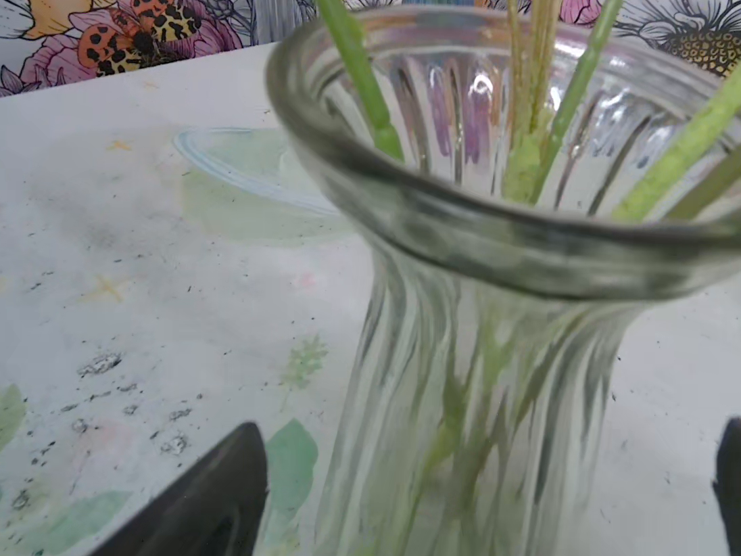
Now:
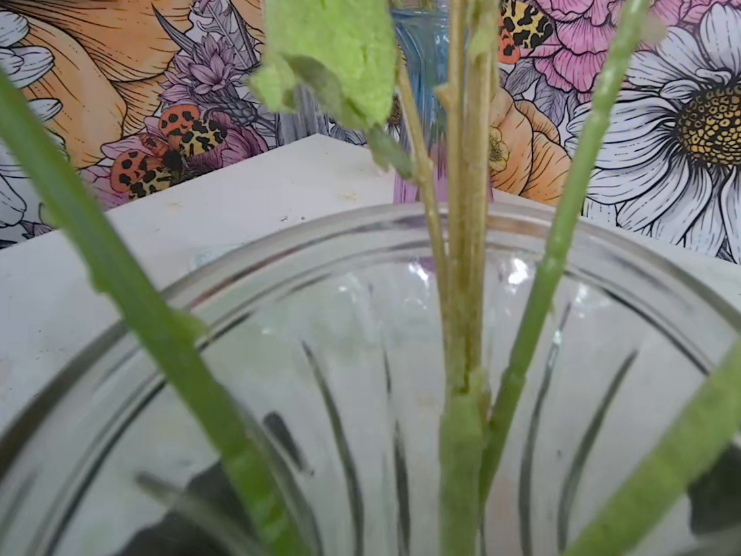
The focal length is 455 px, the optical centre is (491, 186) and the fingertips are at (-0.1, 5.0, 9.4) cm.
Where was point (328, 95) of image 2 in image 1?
out of view
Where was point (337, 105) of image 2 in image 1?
out of view
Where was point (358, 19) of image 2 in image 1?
out of view
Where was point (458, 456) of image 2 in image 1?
[519, 181]
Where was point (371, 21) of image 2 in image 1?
out of view
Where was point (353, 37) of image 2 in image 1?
out of view
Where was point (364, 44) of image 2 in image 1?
out of view
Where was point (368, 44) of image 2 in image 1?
out of view
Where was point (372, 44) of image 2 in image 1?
out of view
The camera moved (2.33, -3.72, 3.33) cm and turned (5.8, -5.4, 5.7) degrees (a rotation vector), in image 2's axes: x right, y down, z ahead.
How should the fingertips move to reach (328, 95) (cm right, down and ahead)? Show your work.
Same point in image 1: out of view, so can't triangulate
Estimated depth ≈ 8.9 cm
Right of the camera = (x − centre x) × depth / focal length = (328 − 491) × 8.9 / 455 = -3.2 cm
Down from the camera = (y − centre y) × depth / focal length = (95 − 186) × 8.9 / 455 = -1.8 cm
Offset = (right, down, depth) − fingertips = (-3.2, -1.8, 8.9) − (-0.1, 5.0, 9.4) = (-3.1, -6.8, -0.5) cm
Would the fingertips close on that exact spot? no
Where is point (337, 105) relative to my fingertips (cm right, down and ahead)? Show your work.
Same point in image 1: out of view, so can't triangulate
Estimated depth ≈ 9.0 cm
Right of the camera = (x − centre x) × depth / focal length = (337 − 491) × 9.0 / 455 = -3.0 cm
Down from the camera = (y − centre y) × depth / focal length = (105 − 186) × 9.0 / 455 = -1.6 cm
Offset = (right, down, depth) − fingertips = (-3.0, -1.6, 9.0) − (-0.1, 5.0, 9.4) = (-2.9, -6.6, -0.4) cm
Would the fingertips close on that exact spot? no
